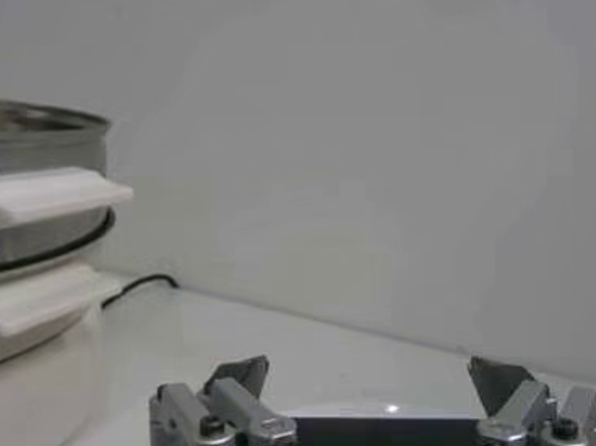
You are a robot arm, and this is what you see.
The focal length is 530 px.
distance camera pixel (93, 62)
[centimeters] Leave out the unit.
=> 67.0
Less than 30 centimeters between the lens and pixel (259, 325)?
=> No
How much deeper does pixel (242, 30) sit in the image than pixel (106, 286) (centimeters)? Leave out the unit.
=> 24.1
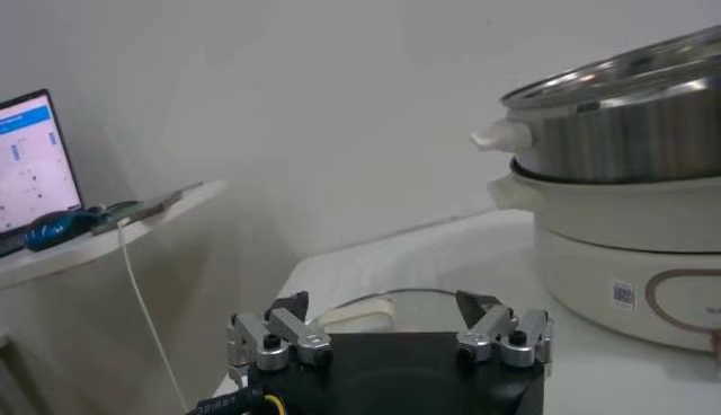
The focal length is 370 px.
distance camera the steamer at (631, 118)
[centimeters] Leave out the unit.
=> 24.3
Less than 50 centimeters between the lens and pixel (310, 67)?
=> No
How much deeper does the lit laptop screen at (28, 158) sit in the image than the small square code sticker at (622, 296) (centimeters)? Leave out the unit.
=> 38.8
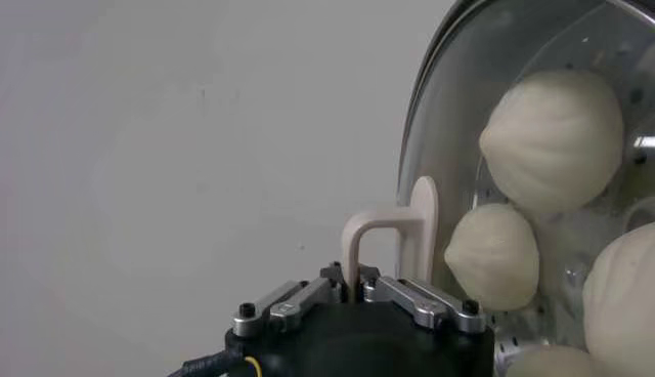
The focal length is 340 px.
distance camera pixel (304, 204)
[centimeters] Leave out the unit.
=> 49.6
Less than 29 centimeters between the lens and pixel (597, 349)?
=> Yes
